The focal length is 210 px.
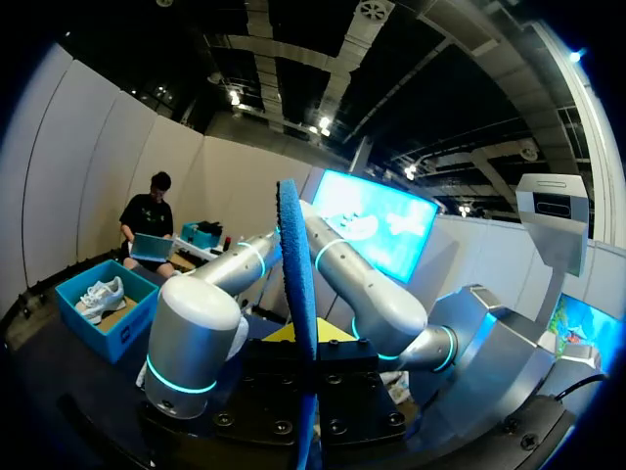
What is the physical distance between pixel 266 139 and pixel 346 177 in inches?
207.08

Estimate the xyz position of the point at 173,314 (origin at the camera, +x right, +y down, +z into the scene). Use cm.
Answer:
(-12.9, 7.0, 15.3)

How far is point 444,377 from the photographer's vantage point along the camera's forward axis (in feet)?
1.166

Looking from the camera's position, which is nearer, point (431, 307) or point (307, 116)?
point (431, 307)

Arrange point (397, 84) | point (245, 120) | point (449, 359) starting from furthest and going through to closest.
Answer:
point (245, 120) → point (397, 84) → point (449, 359)

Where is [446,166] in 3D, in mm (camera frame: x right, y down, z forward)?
(3796, -2048, 4647)

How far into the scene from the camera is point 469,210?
5662 millimetres

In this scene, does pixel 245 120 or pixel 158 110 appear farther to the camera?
pixel 245 120

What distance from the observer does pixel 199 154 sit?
2350 millimetres

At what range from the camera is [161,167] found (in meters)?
2.025

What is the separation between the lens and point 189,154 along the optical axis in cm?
228.4

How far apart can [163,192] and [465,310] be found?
217.3 centimetres

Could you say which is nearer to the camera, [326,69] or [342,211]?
[342,211]

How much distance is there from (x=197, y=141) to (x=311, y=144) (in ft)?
14.145

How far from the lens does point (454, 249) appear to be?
2397mm

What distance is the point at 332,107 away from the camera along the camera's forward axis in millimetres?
4242

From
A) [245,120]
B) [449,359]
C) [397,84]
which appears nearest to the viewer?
[449,359]

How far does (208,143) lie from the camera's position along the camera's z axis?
2332 mm

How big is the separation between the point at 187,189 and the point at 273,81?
3.525m

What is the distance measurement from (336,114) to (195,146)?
3.688m

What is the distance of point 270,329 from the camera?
1.004 meters

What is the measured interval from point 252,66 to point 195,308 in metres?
5.420

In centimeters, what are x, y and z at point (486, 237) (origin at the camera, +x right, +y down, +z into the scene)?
(244.3, -3.5, 211.6)
